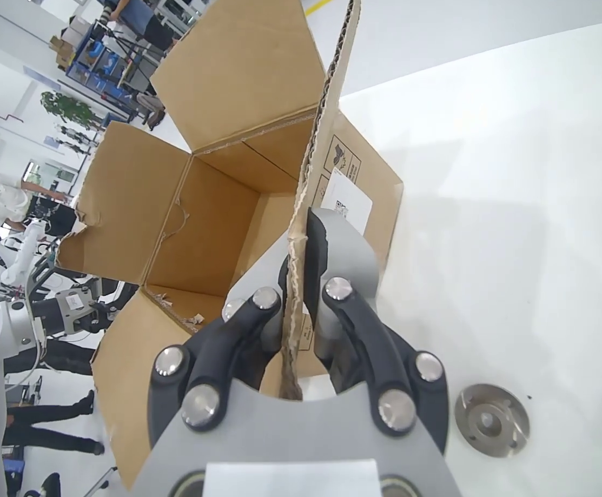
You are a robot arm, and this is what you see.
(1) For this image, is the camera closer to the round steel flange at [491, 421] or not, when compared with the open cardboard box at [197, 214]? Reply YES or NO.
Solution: YES
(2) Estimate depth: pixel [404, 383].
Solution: 0.063 metres
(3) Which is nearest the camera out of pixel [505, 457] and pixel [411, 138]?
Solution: pixel [505, 457]
